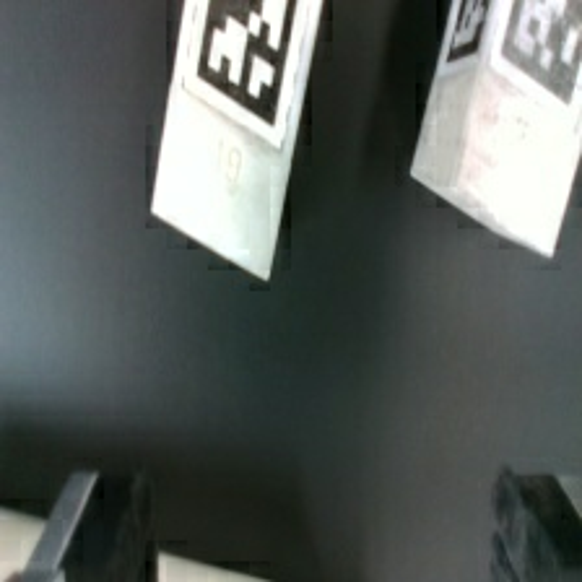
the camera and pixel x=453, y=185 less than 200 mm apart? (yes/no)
Yes.

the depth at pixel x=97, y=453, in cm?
13.8 cm.

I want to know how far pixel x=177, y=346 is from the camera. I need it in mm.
136 mm.

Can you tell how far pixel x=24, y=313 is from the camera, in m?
0.132 m.

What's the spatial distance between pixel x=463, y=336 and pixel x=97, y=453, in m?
0.126 m.

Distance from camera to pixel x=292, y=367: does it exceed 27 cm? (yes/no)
No.

